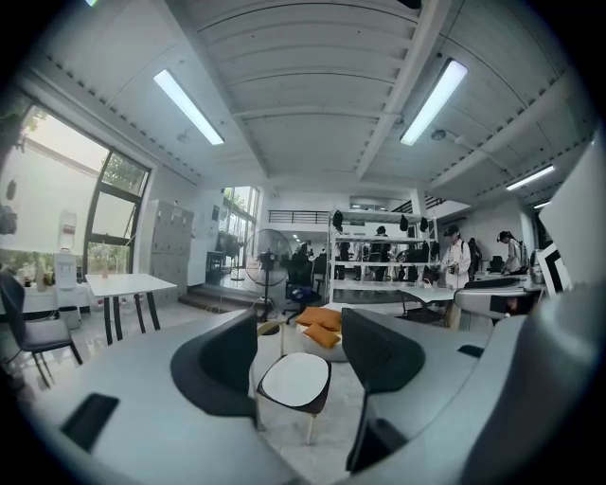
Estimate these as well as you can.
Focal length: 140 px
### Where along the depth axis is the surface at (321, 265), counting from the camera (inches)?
Maybe 146.8 in.

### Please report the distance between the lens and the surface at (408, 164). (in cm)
Somewhere near 239.2 cm.

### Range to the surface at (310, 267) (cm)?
I'd say 289.0 cm.

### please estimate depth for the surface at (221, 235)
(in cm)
Maybe 456.4 cm.

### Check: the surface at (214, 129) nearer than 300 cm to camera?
yes

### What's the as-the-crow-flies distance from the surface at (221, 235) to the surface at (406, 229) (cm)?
518.9 cm

